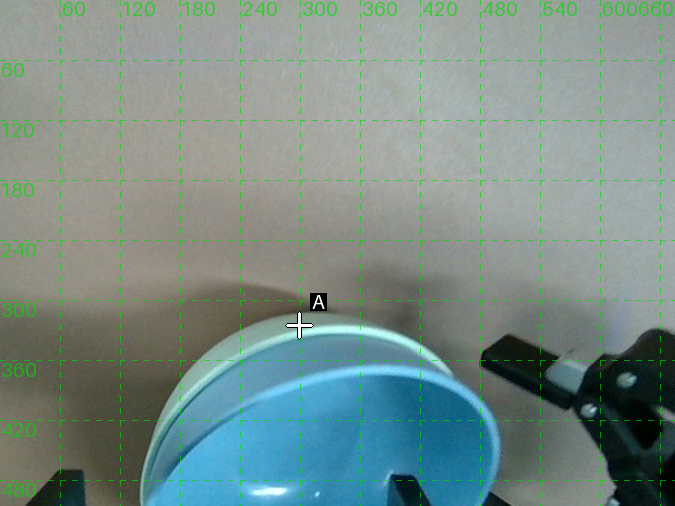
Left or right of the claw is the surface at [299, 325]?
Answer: Right
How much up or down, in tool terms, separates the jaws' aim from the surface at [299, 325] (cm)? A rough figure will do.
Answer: Up: 5 centimeters
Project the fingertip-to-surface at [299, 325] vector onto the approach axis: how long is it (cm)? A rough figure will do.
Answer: 3 centimeters
